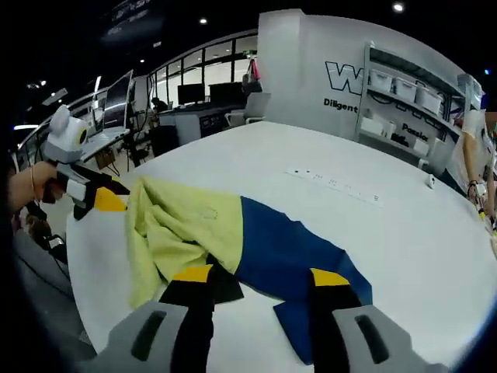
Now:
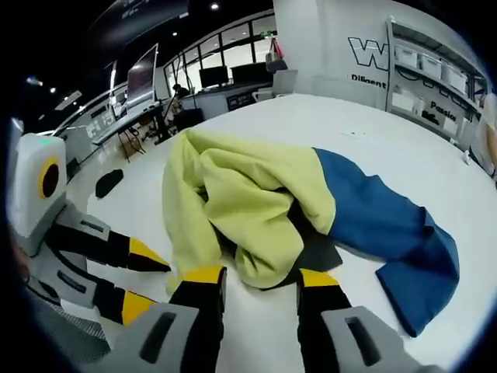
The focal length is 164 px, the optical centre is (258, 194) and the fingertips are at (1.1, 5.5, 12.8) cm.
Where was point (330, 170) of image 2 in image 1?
[251, 219]
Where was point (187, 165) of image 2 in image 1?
[140, 214]
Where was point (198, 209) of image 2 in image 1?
[145, 250]
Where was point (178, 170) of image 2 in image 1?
[132, 220]
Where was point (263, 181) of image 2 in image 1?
[183, 236]
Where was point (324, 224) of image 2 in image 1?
[230, 267]
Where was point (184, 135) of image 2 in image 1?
[140, 182]
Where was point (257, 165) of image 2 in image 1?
[179, 225]
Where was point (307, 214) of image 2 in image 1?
[217, 259]
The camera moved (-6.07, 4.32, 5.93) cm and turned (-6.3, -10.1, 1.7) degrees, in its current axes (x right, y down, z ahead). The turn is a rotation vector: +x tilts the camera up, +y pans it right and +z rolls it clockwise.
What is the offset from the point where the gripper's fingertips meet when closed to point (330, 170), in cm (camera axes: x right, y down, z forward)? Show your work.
Match in image 1: (251, 219)
Lens distortion: too large to triangulate
Depth by eye ≈ 20.6 cm
Right of the camera ≈ 9.8 cm
Down from the camera ≈ -3.2 cm
From the fingertips = (right, down, depth) - fingertips = (9.8, -3.2, 20.6) - (1.1, 5.5, 12.8) = (8.7, -8.7, 7.8) cm
Would the fingertips close on that exact spot? no
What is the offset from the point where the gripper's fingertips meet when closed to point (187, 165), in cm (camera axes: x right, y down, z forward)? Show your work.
Match in image 1: (140, 214)
Lens distortion: too large to triangulate
Depth by eye ≈ 16.9 cm
Right of the camera ≈ -7.9 cm
Down from the camera ≈ -3.2 cm
From the fingertips = (right, down, depth) - fingertips = (-7.9, -3.2, 16.9) - (1.1, 5.5, 12.8) = (-9.0, -8.7, 4.1) cm
Would the fingertips close on that exact spot? no
